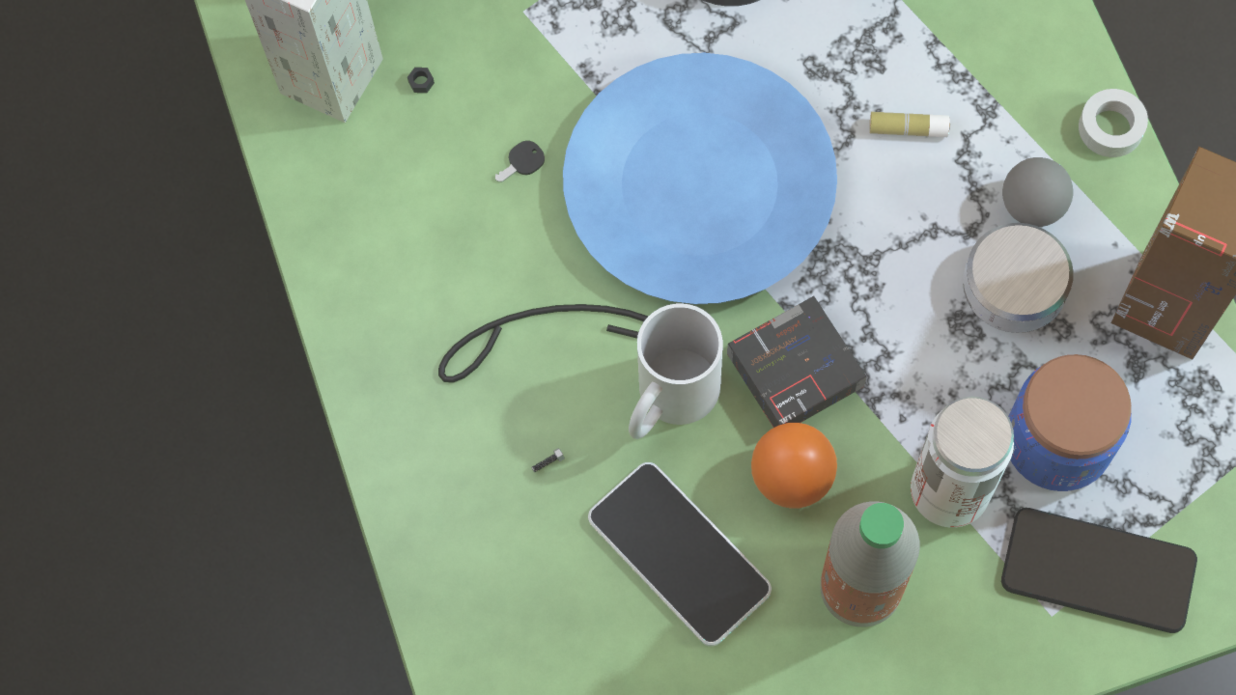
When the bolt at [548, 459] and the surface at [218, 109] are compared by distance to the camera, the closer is the bolt at [548, 459].
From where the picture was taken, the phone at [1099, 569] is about 1.72 meters away.
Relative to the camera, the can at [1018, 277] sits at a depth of 1.77 meters.
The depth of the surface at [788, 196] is 1.83 meters.
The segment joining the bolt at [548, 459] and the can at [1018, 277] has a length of 0.40 meters.
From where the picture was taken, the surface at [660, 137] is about 1.86 meters away.
